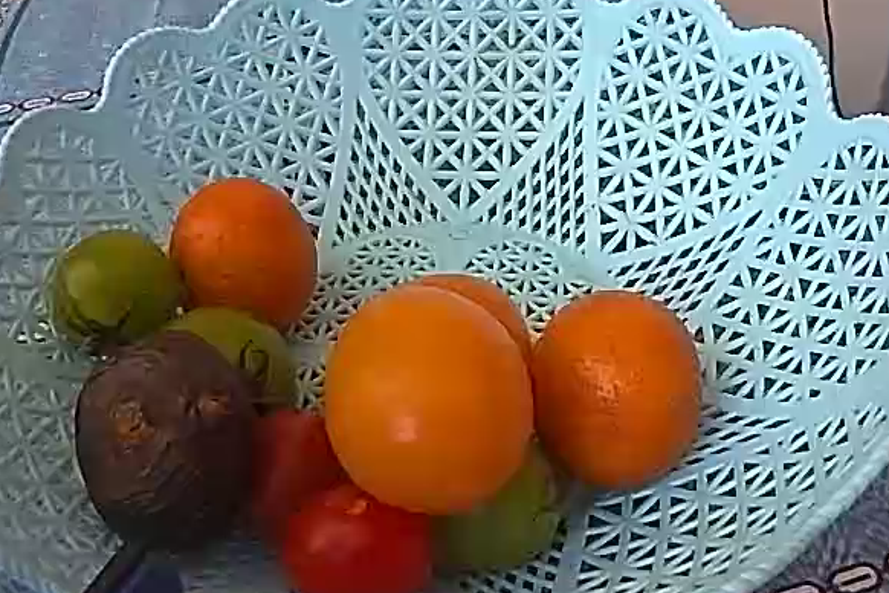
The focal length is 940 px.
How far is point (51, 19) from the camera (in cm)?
36.1
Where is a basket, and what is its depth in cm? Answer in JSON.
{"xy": [572, 64], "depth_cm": 26.7}
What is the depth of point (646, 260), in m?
0.246
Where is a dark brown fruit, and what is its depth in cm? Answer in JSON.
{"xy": [167, 439], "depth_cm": 15.3}
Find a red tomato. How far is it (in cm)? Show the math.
Position in the image: (358, 549)
Edges: (285, 525), (425, 588)
Size in pixels = √((425 - 285)² + (588 - 525)²) = 154 px
True size ≈ 2.7 cm
Distance = focal length · true size / size in pixels = 940 · 2.7 / 154 = 16.5 cm
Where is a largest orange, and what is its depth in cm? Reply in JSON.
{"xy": [429, 401], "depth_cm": 14.5}
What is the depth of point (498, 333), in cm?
15.7
